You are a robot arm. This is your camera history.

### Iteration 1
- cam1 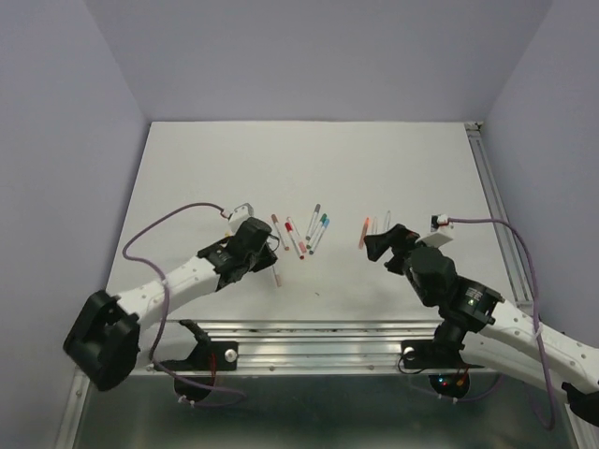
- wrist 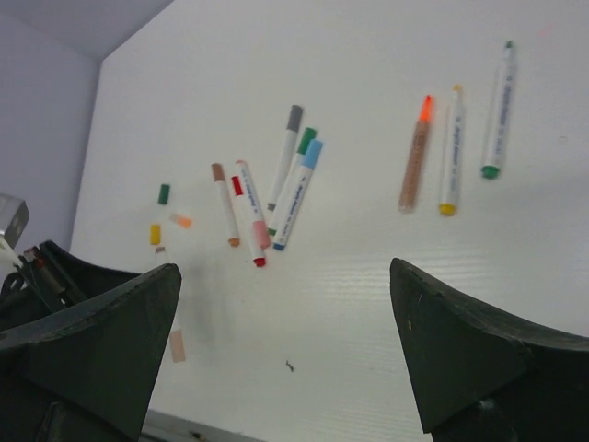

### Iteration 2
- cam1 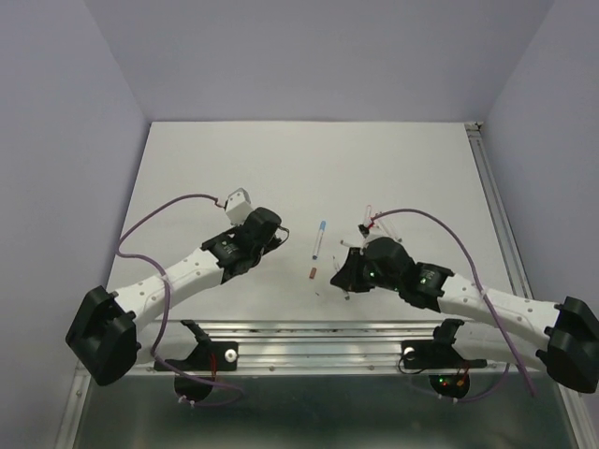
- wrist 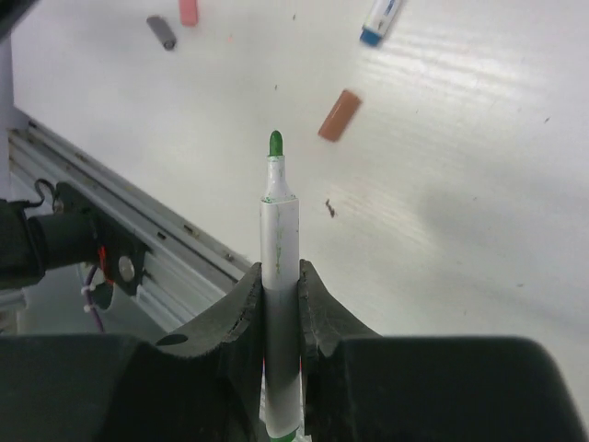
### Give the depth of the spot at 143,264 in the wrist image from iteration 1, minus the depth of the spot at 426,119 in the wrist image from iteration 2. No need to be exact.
35 centimeters.

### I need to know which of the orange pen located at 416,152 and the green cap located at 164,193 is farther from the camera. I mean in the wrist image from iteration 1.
The green cap.

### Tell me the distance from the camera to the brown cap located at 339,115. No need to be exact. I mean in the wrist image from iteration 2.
Approx. 22 centimeters.

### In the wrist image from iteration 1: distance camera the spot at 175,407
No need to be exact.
Approx. 43 centimeters.

